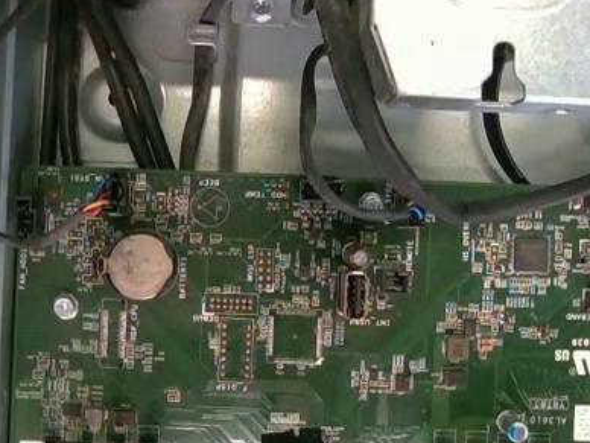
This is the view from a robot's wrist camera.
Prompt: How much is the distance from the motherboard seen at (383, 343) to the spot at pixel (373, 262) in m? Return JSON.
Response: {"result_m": 0.026}

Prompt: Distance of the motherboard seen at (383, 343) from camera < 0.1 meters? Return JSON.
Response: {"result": false}

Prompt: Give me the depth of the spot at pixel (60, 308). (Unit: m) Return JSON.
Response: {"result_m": 0.184}

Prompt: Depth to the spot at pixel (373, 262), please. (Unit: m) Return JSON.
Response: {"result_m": 0.192}

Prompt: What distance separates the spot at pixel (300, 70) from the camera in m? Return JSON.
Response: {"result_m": 0.204}

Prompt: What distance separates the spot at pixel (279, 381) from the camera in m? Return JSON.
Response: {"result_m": 0.190}

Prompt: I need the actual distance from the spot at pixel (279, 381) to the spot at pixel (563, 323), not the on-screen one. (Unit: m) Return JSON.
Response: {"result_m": 0.092}

